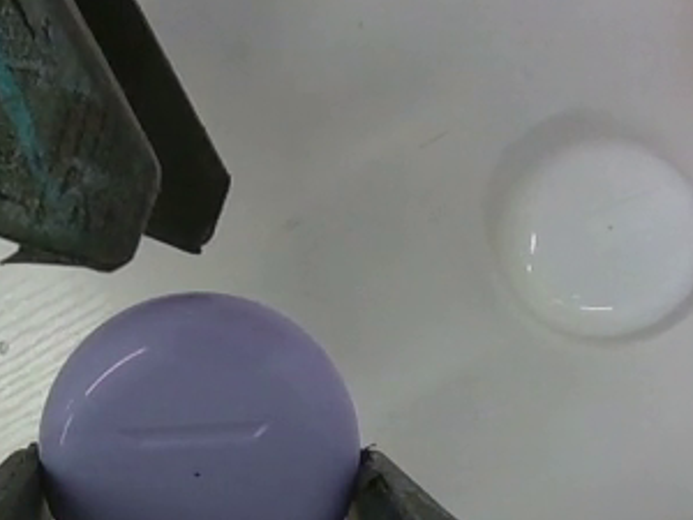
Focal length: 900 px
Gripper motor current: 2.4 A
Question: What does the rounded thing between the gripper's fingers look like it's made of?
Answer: It looks like smooth, glossy plastic.

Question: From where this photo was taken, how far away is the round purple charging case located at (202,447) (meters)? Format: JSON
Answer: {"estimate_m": 0.125}

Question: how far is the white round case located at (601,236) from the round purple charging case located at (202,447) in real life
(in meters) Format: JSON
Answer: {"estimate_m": 0.135}

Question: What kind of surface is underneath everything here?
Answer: A plain, whitish surface

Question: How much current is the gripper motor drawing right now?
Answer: 2.4 A

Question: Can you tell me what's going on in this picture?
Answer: A shiny, rounded purple object sits between dark gripper fingers above a whitish surface, with a glossy white round object to the right and a worn dark piece with a blue-green mark at the upper left.

